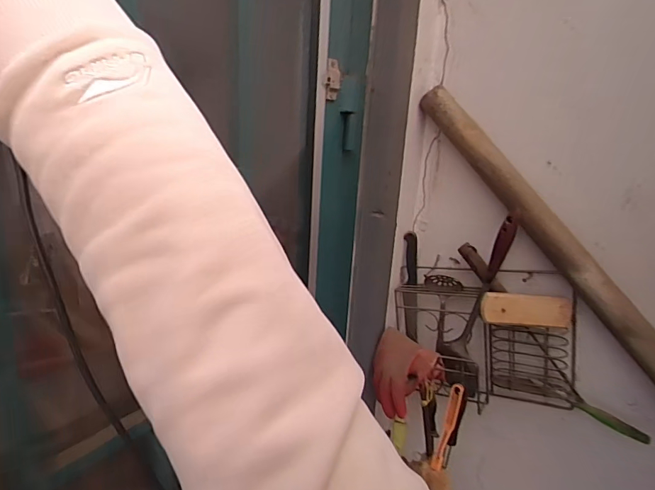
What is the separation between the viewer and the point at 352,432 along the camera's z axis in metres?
0.186

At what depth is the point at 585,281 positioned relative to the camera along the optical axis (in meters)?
0.674

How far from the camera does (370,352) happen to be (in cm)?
82.4

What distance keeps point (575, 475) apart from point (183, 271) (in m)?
0.858

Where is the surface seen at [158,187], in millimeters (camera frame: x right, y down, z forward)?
(-72, -25, 176)

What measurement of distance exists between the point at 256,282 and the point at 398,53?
0.596 meters

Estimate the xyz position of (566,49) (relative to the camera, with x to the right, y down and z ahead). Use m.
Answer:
(0.433, -0.355, 0.815)

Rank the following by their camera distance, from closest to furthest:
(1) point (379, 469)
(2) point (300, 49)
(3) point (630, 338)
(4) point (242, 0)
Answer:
(1) point (379, 469)
(4) point (242, 0)
(2) point (300, 49)
(3) point (630, 338)

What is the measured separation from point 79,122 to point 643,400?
0.838 m

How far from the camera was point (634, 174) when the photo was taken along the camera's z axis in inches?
24.30

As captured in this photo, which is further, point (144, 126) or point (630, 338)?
point (630, 338)

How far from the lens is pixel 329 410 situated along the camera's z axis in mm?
179

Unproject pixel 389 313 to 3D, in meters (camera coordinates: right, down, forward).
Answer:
(0.119, 0.133, 0.836)

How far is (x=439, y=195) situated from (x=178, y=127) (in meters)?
0.681

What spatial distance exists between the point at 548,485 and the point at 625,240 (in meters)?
0.471

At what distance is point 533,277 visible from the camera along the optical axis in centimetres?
72.4

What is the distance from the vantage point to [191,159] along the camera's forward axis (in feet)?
0.600

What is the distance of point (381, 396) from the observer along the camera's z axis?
2.526ft

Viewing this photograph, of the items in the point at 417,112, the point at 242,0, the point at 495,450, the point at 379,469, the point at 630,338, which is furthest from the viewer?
the point at 495,450

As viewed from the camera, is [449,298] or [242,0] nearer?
[242,0]

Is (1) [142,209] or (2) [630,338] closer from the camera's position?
(1) [142,209]

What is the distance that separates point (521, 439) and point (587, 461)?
108 mm

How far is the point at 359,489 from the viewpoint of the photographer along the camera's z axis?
0.176m
